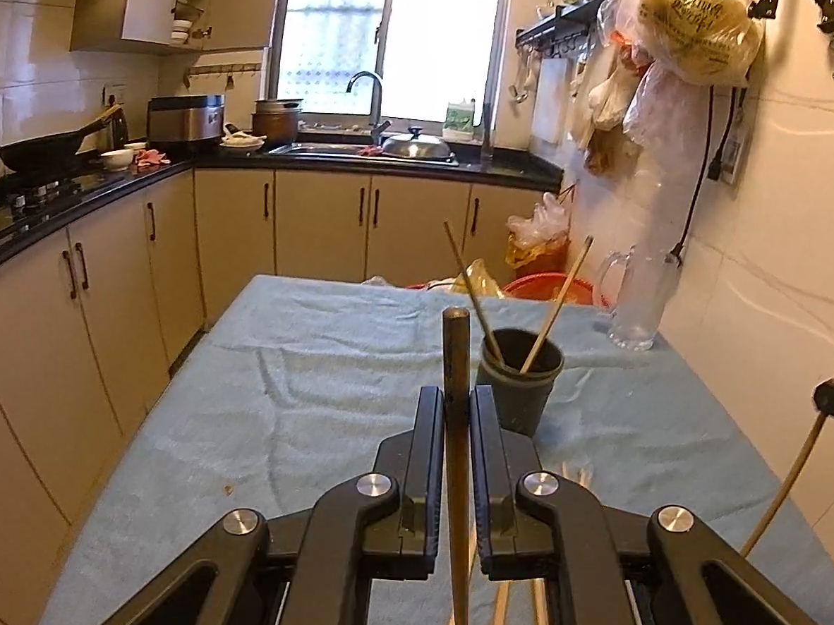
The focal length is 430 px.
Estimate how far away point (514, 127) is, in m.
1.984
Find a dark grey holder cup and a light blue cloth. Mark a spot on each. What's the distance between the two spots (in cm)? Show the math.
Dark grey holder cup: at (521, 397), depth ≈ 38.6 cm
Light blue cloth: at (281, 407), depth ≈ 41.8 cm
Difference in the image plane ≈ 24.4 cm
Depth difference = 41.8 - 38.6 = 3.2 cm
Total distance = √(difference in the image plane² + depth difference²) = √(24.4² + 3.2²) = 24.6 cm
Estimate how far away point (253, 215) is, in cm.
152.5
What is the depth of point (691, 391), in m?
0.543
